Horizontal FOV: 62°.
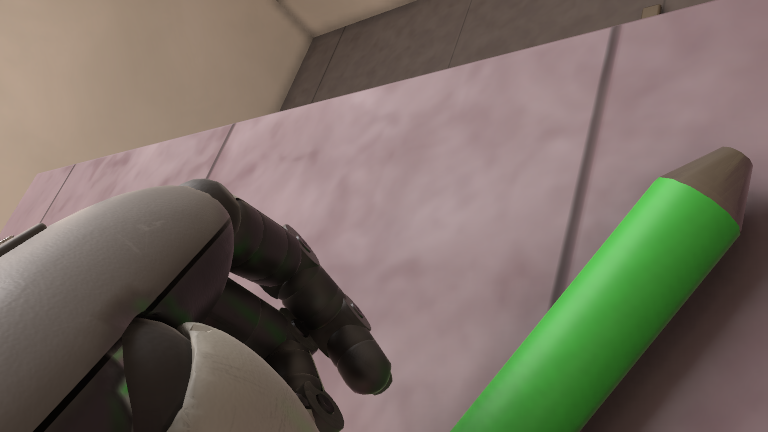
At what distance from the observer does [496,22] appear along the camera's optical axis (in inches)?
59.34

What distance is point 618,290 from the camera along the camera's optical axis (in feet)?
0.459

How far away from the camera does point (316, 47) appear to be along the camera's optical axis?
204.3 centimetres

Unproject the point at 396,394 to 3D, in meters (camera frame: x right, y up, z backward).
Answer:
(0.004, -0.053, -0.190)

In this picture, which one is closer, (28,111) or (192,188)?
(192,188)

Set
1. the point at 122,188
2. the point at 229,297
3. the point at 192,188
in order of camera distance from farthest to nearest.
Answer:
1. the point at 122,188
2. the point at 229,297
3. the point at 192,188

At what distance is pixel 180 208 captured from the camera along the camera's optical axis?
99 mm

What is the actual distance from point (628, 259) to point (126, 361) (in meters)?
0.108

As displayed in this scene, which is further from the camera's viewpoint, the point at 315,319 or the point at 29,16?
the point at 29,16

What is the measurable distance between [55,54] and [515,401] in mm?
1628

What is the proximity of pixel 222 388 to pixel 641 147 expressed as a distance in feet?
0.479

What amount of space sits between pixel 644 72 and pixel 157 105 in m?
1.649

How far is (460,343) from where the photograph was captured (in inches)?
7.29

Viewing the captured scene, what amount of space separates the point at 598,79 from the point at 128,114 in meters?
1.600

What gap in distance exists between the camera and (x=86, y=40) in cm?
155.1

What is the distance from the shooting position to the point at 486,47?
1.481 m

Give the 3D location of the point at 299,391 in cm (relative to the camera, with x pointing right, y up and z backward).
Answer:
(-1.7, -3.6, -13.1)

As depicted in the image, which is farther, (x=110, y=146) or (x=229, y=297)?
(x=110, y=146)

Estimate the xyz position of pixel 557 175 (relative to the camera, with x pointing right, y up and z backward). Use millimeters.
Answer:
(53, 12, -195)

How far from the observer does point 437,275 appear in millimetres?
205

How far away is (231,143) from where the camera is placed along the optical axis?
35.0cm

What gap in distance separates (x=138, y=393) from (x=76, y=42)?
1.684 m

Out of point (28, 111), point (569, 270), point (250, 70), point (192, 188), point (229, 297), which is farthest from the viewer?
point (250, 70)
